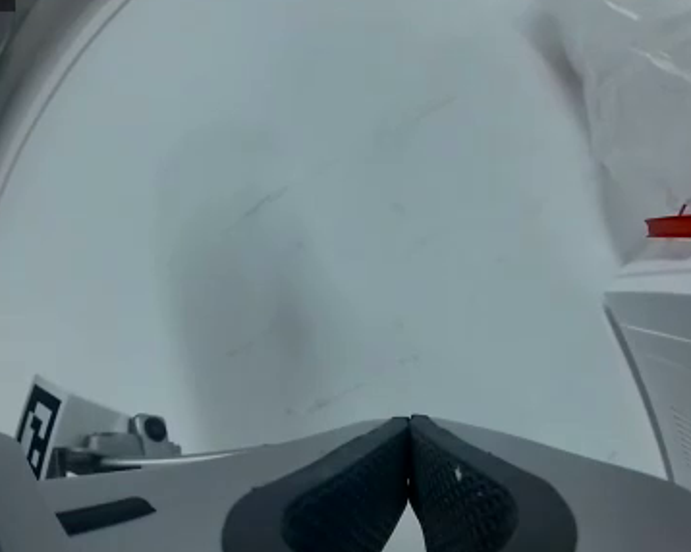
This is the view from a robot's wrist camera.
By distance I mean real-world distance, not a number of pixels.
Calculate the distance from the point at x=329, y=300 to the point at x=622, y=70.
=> I get 40.9 cm.
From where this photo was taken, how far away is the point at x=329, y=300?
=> About 38.4 cm from the camera.
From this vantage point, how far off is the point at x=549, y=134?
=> It's roughly 29.7 cm from the lens.
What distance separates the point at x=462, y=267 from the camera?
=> The camera is 33.5 cm from the point at x=462, y=267.
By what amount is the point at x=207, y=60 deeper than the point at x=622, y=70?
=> My estimate is 30.3 cm.
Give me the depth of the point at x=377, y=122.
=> Somewhere near 36.5 cm.
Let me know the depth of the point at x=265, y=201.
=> The depth is 41.2 cm.
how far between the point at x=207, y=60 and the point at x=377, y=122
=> About 36.3 cm apart.
